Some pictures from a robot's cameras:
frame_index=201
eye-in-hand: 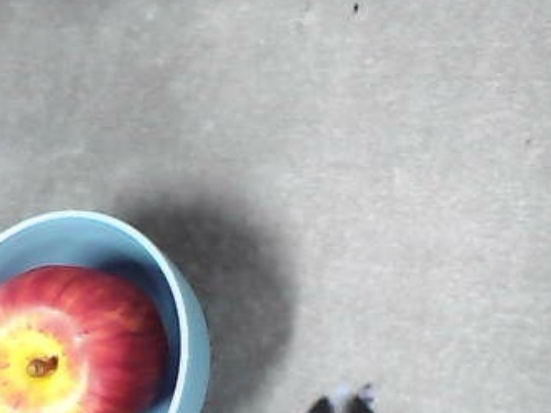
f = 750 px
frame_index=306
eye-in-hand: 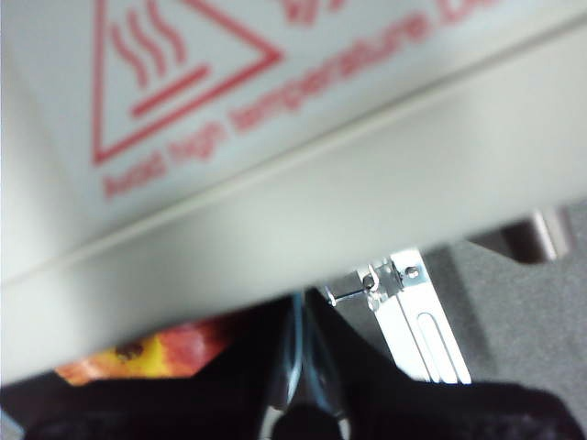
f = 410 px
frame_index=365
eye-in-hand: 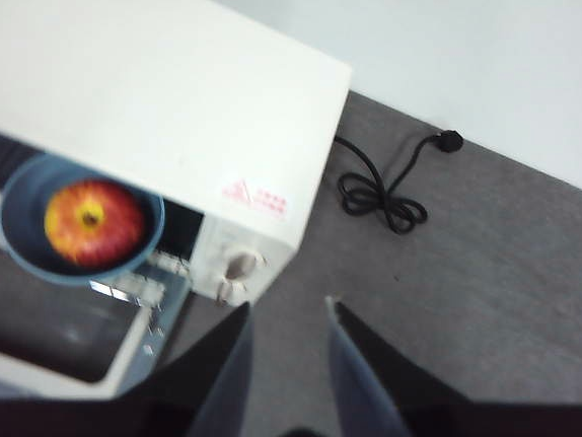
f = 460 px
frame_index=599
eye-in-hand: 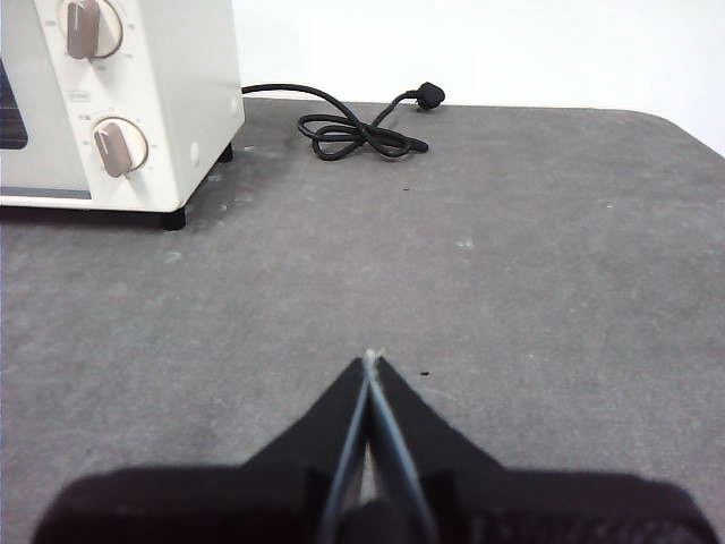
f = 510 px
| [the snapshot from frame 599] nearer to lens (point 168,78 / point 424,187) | point 168,78 |
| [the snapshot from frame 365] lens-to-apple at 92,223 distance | 35.6 centimetres |
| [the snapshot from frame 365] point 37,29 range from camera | 34.4 centimetres |
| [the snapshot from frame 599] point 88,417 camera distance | 25.6 centimetres |
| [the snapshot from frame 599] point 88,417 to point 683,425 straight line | 30.5 centimetres |
